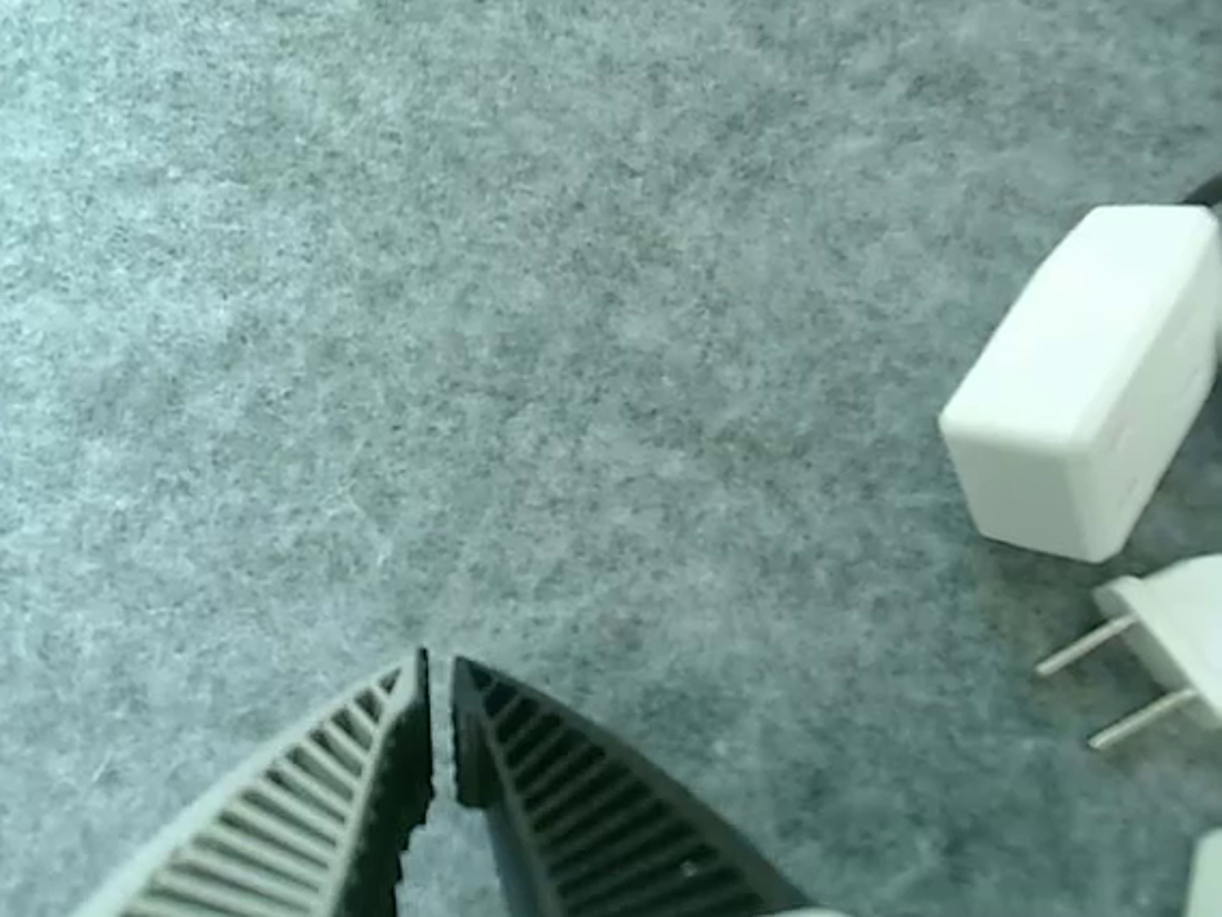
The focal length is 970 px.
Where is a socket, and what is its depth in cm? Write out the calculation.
Position in the image: (1093, 382)
Edge pixels: (997, 540), (1185, 208)
Apparent size = √((1185 - 997)² + (540 - 208)²) = 382 px
Actual size ≈ 5.6 cm
Depth = focal length · actual size / apparent size = 970 · 5.6 / 382 = 14.2 cm
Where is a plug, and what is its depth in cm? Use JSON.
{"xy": [1158, 646], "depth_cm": 14.3}
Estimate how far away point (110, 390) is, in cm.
17.3
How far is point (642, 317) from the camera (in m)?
0.17
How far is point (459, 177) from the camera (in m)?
0.18
